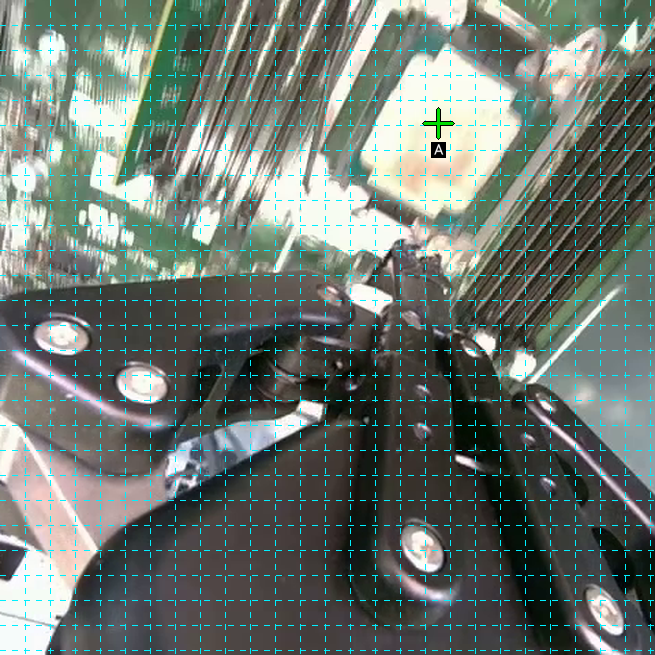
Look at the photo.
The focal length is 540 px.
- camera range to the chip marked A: 17.7 cm.
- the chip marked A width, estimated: 4.2 cm.
